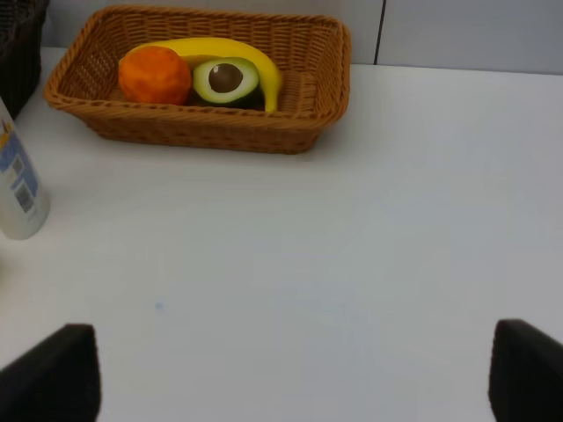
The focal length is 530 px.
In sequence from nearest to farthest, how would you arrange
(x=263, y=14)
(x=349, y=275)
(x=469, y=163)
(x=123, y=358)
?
1. (x=123, y=358)
2. (x=349, y=275)
3. (x=469, y=163)
4. (x=263, y=14)

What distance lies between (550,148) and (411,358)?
310 mm

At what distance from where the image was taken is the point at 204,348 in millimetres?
409

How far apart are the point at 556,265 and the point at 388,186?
0.164 metres

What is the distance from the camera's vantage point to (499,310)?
433 mm

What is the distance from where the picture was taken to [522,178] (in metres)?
0.540

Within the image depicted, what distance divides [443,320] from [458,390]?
5.9 cm

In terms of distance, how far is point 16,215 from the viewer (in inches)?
18.19

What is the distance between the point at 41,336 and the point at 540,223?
0.444 metres

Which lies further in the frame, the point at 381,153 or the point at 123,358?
the point at 381,153

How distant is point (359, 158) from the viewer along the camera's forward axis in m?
0.560

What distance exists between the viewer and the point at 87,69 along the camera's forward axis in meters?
0.584

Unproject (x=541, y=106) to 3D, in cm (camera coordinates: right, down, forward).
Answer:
(30.4, -12.6, 62.3)

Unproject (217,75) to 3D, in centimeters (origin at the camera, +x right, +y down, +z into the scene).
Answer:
(-6.6, -14.8, 56.2)

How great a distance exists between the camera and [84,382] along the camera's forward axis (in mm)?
109

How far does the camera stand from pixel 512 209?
20.07 inches

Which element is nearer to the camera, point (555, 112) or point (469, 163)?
point (469, 163)
